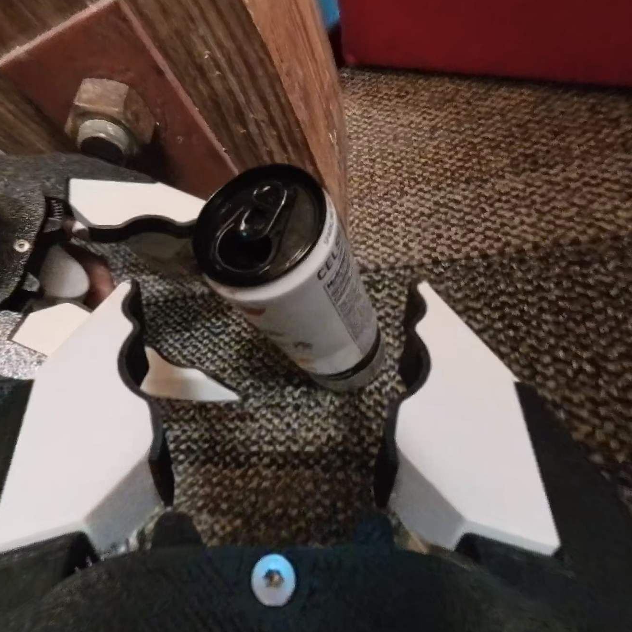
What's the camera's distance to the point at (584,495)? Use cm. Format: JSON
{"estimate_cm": 7.0}
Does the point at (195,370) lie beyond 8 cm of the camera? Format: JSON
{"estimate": true}
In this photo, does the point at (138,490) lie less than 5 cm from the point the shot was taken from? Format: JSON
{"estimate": false}
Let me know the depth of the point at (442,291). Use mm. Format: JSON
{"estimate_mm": 281}
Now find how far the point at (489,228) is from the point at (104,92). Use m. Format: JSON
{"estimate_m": 0.256}
